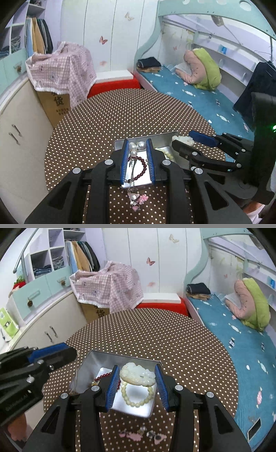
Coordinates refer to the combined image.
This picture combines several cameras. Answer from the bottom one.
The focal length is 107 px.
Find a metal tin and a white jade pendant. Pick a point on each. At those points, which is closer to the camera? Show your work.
Metal tin: at (96, 364), depth ≈ 23.0 cm
White jade pendant: at (137, 374), depth ≈ 11.7 cm
Comparison: 11.7 < 23.0
Closer to the camera: white jade pendant
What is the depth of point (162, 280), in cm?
135.1
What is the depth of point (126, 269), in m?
1.041
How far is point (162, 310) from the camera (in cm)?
42.6
